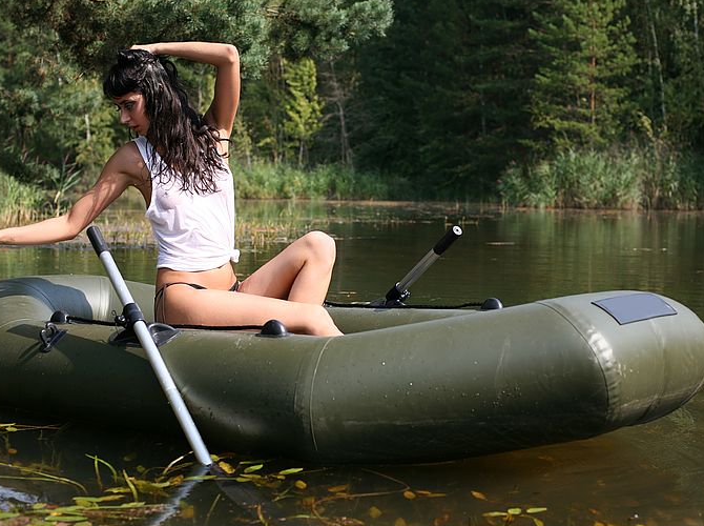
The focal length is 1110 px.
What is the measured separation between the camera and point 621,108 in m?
27.4

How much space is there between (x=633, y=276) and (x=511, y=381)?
20.1 feet

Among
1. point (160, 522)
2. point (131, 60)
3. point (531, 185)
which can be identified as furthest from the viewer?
point (531, 185)

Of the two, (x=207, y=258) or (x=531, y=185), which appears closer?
(x=207, y=258)

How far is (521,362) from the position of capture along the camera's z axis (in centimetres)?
322

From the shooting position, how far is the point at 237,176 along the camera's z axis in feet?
89.0

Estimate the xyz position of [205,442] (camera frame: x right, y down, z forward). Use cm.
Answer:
(-49, 60, 372)

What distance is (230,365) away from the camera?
357cm

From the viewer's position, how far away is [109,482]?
11.2 ft

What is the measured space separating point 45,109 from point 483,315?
9.42 m

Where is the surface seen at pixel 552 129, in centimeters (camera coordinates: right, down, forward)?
(544, -362, 3025)

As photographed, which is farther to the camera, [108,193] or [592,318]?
[108,193]

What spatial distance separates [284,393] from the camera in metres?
3.44

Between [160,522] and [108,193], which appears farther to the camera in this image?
[108,193]

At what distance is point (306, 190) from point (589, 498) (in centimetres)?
2518

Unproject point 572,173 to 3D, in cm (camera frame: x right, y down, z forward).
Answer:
(423, -173, 2140)

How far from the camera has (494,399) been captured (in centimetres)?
326

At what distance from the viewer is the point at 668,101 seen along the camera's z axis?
24.5 metres

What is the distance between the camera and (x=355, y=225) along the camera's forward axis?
55.1ft

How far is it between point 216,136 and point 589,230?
11.6 meters

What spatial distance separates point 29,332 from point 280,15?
265 inches

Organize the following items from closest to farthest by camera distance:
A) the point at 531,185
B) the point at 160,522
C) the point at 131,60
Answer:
the point at 160,522, the point at 131,60, the point at 531,185

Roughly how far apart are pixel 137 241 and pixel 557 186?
1144 centimetres
